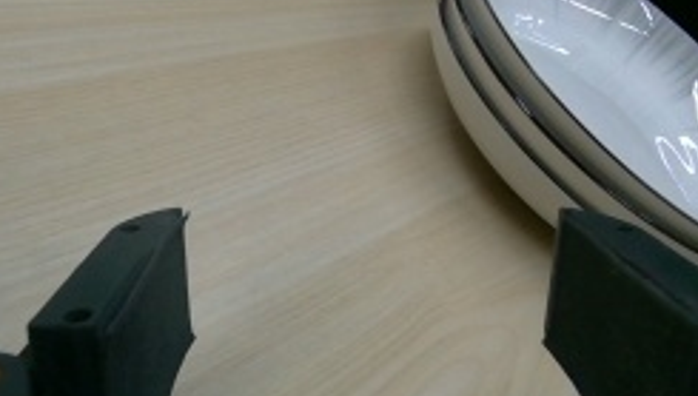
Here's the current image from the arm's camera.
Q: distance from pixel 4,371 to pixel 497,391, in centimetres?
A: Around 14.5 centimetres.
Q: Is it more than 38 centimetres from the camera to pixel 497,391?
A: No
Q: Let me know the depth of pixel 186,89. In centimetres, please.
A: Maybe 19.1 centimetres.
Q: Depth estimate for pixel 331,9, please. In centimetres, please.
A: It's 26.2 centimetres away.
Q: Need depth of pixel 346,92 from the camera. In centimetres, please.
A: The depth is 23.1 centimetres.
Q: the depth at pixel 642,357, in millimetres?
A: 77 millimetres.
